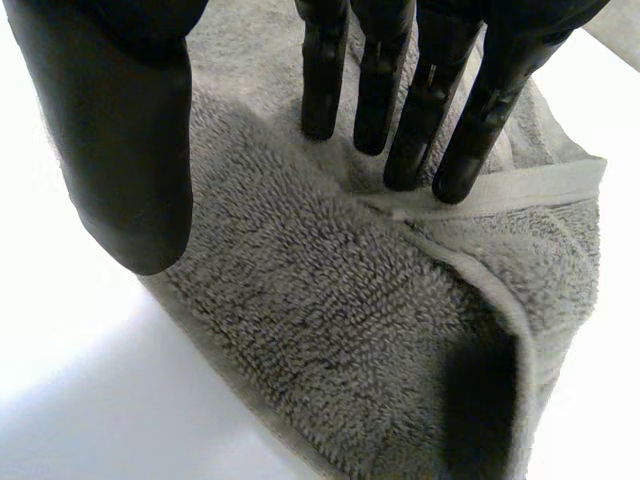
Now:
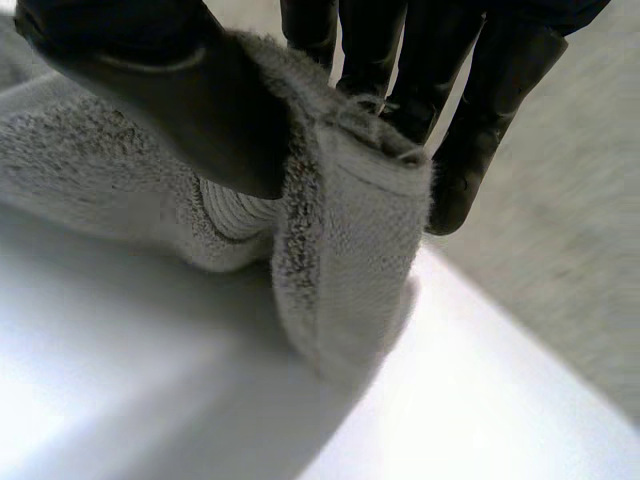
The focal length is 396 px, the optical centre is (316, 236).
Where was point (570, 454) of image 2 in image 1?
out of view
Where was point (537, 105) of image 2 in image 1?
out of view
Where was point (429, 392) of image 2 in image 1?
out of view
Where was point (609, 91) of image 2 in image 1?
out of view
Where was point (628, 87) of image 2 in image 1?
out of view
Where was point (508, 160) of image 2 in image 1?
out of view
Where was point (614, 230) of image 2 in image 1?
out of view
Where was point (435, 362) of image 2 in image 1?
out of view
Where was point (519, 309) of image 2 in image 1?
out of view
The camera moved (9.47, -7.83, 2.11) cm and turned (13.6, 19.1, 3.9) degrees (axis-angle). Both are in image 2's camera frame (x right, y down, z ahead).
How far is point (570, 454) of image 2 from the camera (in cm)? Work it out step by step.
Same point in image 1: out of view, so can't triangulate
Depth ≈ 48.5 cm
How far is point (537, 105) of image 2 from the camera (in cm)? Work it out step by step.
Same point in image 1: out of view, so can't triangulate
Depth ≈ 57.2 cm
